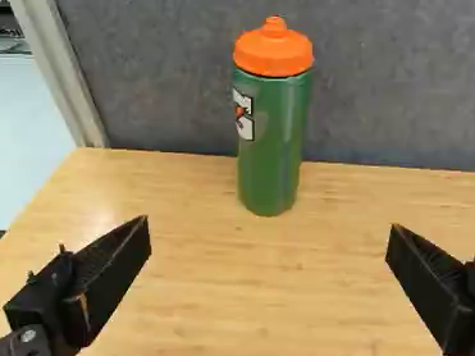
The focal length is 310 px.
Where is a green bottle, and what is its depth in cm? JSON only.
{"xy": [272, 54], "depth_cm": 24.9}
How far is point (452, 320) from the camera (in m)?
0.12
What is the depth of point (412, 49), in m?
0.36
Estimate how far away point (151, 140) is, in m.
0.48
